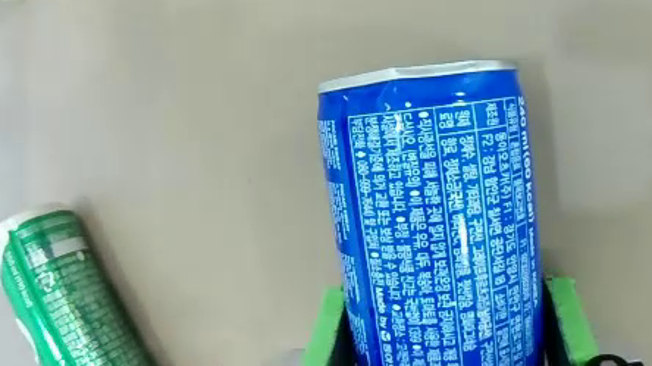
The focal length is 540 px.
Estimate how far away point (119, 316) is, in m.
0.23
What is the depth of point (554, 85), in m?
0.14
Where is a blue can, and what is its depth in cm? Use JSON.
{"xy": [433, 235], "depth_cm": 10.7}
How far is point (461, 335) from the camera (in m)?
0.11
